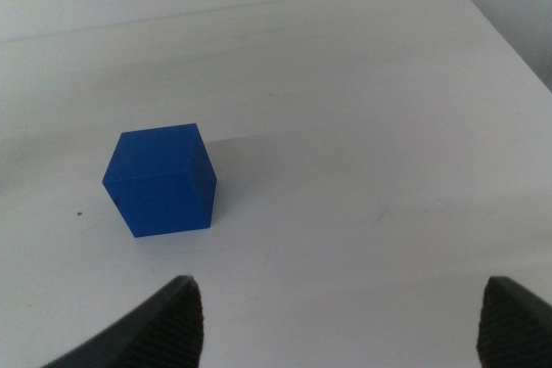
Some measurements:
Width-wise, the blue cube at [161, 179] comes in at 7 cm.
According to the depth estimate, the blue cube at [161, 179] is 27 cm from the camera.
